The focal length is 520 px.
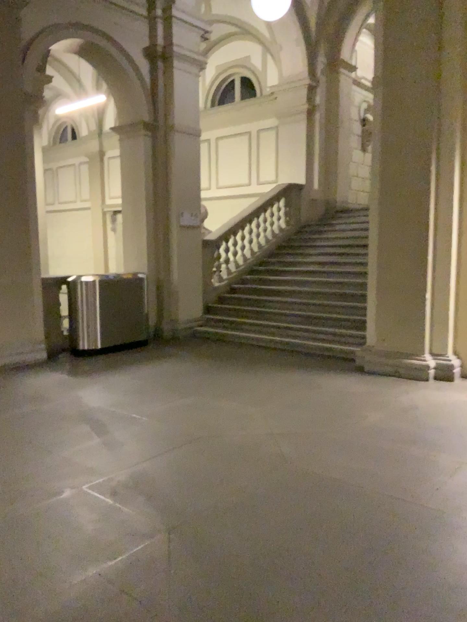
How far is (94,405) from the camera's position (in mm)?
4449

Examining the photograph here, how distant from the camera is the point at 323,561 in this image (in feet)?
7.40

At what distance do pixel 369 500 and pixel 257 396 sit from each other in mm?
1993

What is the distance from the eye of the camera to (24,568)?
2225 mm

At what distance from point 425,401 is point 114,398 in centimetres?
274

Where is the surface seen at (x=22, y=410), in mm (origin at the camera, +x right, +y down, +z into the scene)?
(-1761, 891, 4340)

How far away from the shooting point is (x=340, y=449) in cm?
350

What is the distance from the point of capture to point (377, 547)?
2.37 m

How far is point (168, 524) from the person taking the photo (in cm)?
256

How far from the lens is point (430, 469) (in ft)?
10.5

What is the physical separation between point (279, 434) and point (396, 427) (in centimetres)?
90

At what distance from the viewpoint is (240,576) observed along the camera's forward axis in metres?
2.16

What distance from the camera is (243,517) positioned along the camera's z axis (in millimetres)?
2623

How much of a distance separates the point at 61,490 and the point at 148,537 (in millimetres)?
741

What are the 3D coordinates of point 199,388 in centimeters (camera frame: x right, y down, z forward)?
(-31, 80, 493)

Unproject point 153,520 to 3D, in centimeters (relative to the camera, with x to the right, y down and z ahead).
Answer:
(-40, 108, 261)

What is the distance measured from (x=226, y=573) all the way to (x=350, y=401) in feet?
8.60
